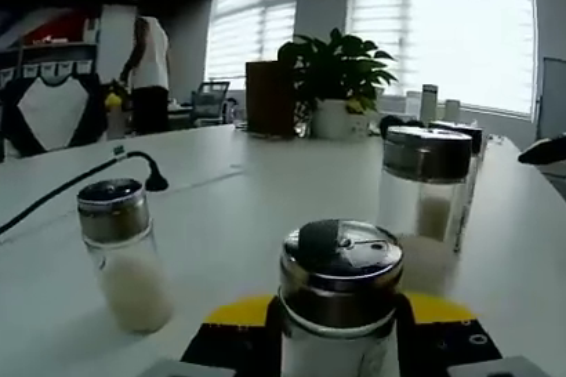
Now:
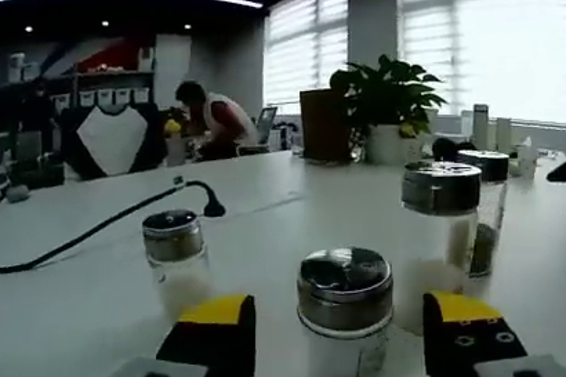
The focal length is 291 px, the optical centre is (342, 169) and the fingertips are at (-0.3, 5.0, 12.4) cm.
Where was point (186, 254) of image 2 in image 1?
[129, 233]
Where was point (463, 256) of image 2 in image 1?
[445, 229]
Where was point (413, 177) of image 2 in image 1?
[398, 138]
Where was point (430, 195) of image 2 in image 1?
[418, 158]
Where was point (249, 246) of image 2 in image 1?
[195, 223]
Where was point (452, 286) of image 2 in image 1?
[435, 265]
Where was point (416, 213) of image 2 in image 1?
[399, 179]
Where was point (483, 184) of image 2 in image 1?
[471, 152]
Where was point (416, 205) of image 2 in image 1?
[400, 170]
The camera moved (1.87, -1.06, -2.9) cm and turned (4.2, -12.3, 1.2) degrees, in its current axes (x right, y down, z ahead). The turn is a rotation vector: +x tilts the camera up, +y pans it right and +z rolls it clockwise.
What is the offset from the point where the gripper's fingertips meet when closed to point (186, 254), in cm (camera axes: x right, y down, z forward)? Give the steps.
Same point in image 1: (129, 233)
Lens distortion: too large to triangulate
Depth ≈ 16.4 cm
Right of the camera ≈ -10.1 cm
Down from the camera ≈ 5.5 cm
From the fingertips = (right, down, depth) - fingertips = (-10.1, 5.5, 16.4) - (-0.3, 5.0, 12.4) = (-9.8, 0.5, 4.0) cm
Between the fingers? no
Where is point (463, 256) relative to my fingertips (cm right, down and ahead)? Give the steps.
Same point in image 1: (445, 229)
Lens distortion: significant, but it mostly cancels in the depth
Corrected for the turn = (445, 229) rotated by (-4.2, 12.3, -1.2) degrees = (527, 257)
Shift in x = 527 - 463 = 64 px
Pixels from centre = 527 - 342 = 185 px
Depth = (focal length × move right - pixels from centre × move ahead) / shift = (291 × 1.87 - 185 × (-2.9)) / 64 = (544.17 - (-536.5)) / 64 = 1080.67 / 64 = 16.9 cm
Right of the camera ≈ 7.7 cm
Down from the camera ≈ 5.5 cm
From the fingertips = (right, down, depth) - fingertips = (7.7, 5.5, 16.9) - (-0.3, 5.0, 12.4) = (8.0, 0.5, 4.5) cm
Between the fingers? no
